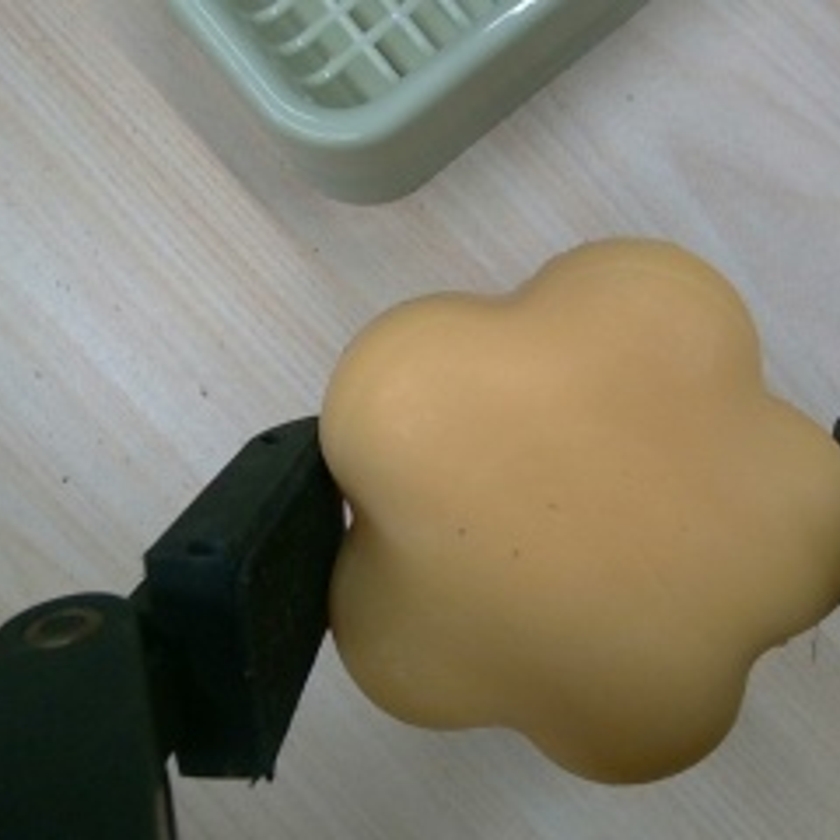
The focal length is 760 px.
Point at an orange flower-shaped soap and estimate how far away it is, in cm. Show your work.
Position in the image: (607, 505)
Opposite edges: (335, 603), (832, 445)
Size in pixels = sqrt((832 - 335)**2 + (603 - 445)**2) = 522 px
True size ~ 5.8 cm
Distance = focal length * true size / size in pixels = 760 * 5.8 / 522 = 8.4 cm
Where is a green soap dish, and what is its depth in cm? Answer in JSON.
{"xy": [379, 78], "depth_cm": 16.2}
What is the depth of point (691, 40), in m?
0.18
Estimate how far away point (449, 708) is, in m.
0.08
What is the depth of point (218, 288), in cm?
17.8
